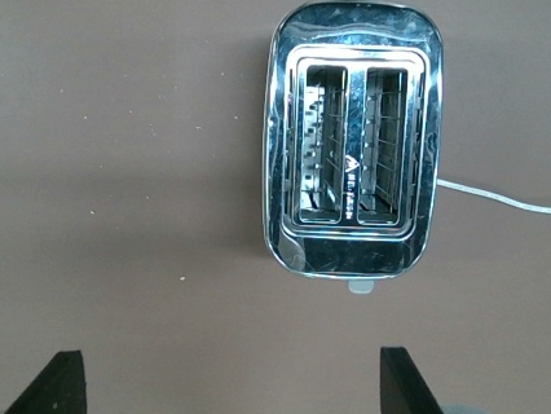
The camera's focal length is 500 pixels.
Okay, how far behind the toaster at <355, 158> does the spot at <92, 233> sit? I need it in cm. Tell me briefly. (Use 'none' if it's out of view.)
Just about 19.8 centimetres.

Distance of the spot at <206, 254> from the lens? I need it in cm. Tell me briefly.
That's 63.9 centimetres.

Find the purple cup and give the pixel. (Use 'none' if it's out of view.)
none

So how far away from us is the spot at <211, 132> in this picture? I need it in cm. Tell me briefly.
Approximately 60.9 centimetres.

